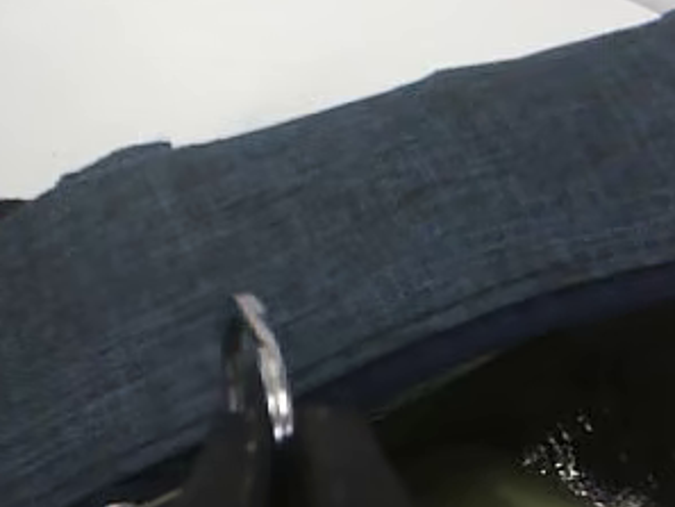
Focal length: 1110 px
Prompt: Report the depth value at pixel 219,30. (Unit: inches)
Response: 20.2in

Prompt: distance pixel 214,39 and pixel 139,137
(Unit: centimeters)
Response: 7.2cm

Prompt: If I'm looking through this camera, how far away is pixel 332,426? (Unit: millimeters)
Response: 111mm

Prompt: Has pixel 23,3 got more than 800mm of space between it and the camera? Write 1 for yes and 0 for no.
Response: 0

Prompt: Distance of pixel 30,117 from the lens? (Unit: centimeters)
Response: 46.5cm

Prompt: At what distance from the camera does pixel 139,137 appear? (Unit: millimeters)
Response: 463mm

